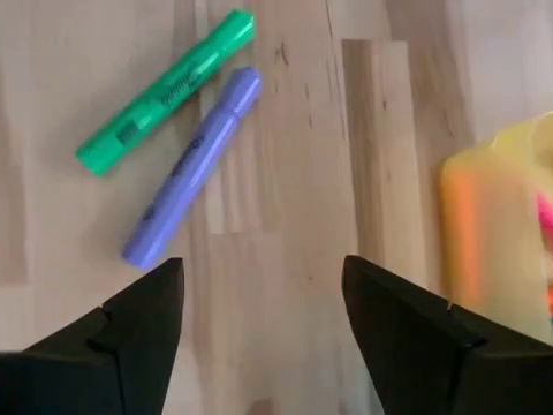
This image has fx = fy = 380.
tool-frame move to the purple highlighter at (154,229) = 1.8 inches to the left / 0.8 inches down / 3.0 inches forward
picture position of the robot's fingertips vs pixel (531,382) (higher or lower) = higher
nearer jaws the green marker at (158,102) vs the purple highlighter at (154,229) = purple highlighter
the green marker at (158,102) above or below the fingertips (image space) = above
